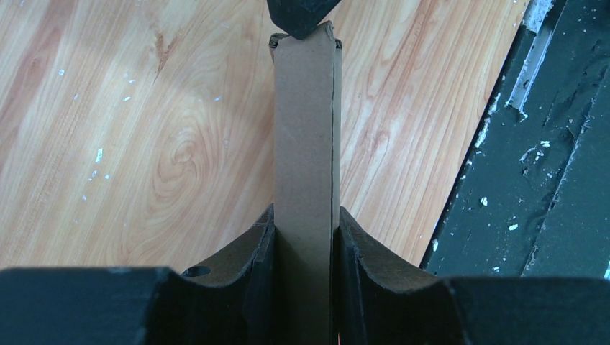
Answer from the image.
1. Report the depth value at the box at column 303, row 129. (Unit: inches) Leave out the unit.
4.1
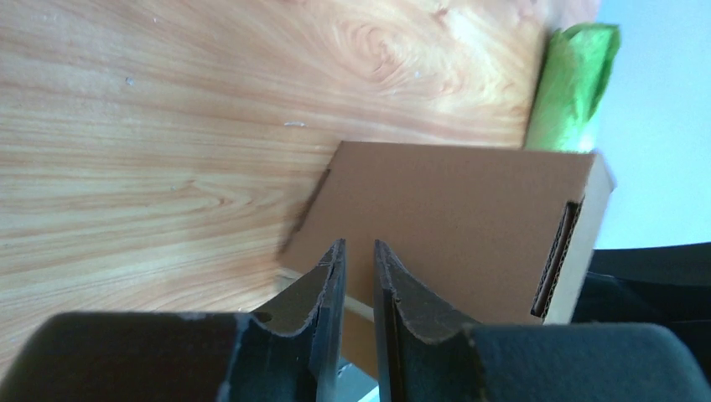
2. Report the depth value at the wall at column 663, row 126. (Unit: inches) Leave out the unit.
23.9
